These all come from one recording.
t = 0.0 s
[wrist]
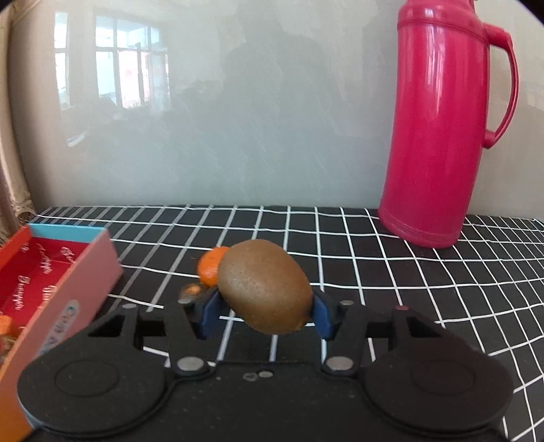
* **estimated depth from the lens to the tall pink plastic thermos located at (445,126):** 213 mm
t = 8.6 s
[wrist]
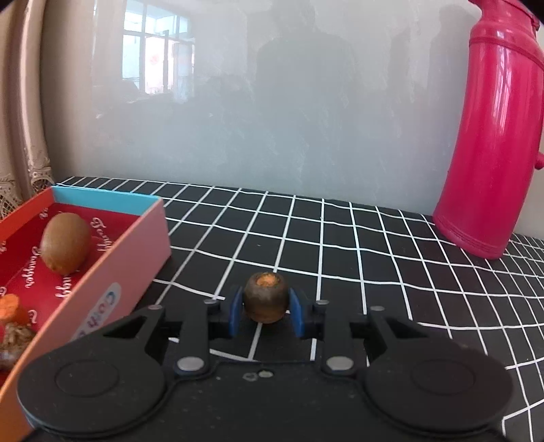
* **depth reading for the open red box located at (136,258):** 166 mm
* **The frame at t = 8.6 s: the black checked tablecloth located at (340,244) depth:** 256 mm
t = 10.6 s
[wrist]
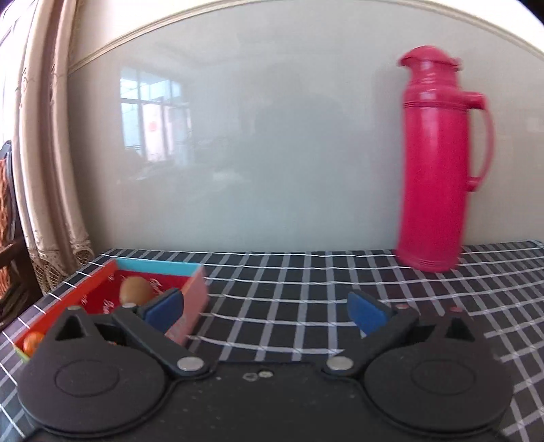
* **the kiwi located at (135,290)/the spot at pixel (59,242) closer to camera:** The kiwi located at (135,290)
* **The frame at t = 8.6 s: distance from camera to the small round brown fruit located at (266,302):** 135 mm
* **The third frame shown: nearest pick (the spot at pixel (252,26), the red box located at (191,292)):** The red box located at (191,292)
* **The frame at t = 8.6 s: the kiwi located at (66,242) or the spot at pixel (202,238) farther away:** The spot at pixel (202,238)
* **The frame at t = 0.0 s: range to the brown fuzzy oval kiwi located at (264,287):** 108 mm
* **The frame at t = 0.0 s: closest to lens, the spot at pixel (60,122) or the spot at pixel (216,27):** The spot at pixel (216,27)
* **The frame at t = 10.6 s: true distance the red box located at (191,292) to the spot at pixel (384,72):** 503 mm
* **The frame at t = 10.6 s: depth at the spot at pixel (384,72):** 375 mm
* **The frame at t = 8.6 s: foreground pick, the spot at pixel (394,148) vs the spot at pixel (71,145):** The spot at pixel (394,148)
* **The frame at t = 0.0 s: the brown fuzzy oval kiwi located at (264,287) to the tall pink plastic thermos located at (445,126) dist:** 269 mm
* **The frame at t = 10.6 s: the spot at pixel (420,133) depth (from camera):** 324 mm
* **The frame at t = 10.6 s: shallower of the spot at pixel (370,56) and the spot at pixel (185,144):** The spot at pixel (370,56)
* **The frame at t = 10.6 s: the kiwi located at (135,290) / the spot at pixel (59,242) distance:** 444 mm
